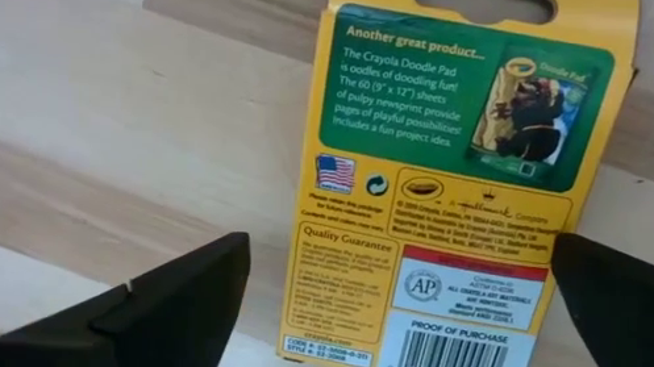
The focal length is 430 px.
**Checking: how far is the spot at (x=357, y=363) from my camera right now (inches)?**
About 5 inches.

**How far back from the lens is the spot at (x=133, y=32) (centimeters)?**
About 12 centimeters.

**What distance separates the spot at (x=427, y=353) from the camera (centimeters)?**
About 12 centimeters.

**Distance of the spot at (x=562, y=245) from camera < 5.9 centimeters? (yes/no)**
No.

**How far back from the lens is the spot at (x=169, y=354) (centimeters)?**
About 7 centimeters.

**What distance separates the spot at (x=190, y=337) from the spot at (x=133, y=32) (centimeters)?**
About 8 centimeters.

